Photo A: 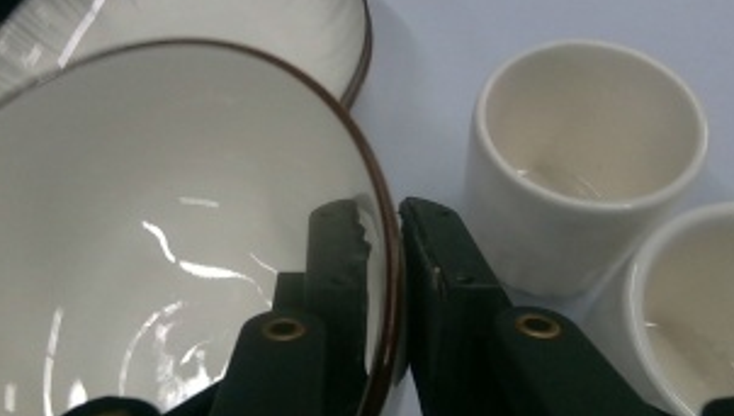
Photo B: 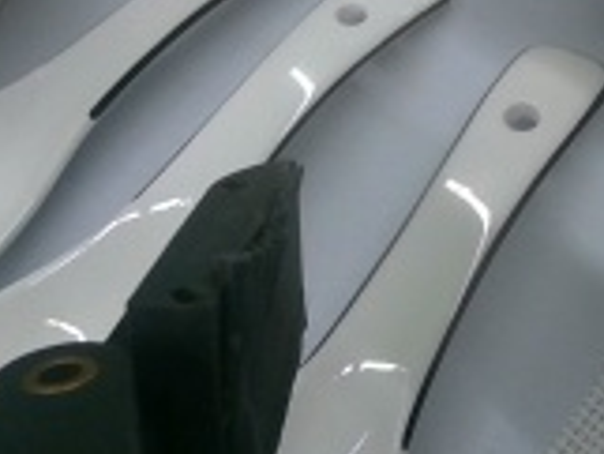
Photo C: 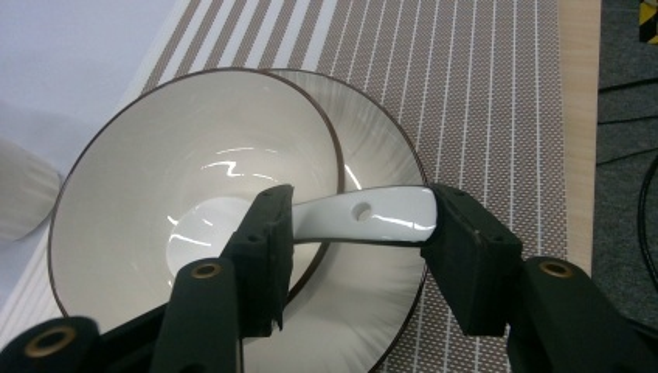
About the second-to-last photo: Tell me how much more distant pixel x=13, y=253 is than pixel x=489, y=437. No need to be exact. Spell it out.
Thirty-seven millimetres.
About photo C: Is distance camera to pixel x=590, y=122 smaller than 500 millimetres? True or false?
True.
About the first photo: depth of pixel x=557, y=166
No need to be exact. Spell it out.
Two hundred nine millimetres.
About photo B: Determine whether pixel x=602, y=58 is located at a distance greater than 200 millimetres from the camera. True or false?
False.
